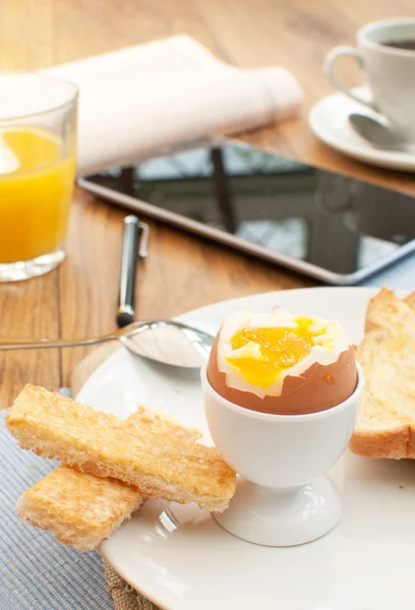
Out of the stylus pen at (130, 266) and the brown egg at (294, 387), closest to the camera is the brown egg.
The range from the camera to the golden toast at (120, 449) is 41.1 centimeters.
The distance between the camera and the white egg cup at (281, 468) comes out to 40.5 centimeters.
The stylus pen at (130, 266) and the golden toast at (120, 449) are 21.3 centimeters apart.
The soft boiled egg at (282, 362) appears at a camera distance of 39.7 centimeters.
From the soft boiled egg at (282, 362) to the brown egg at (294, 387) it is 1.0 centimeters.
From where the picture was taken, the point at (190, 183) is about 69.1 centimeters away.
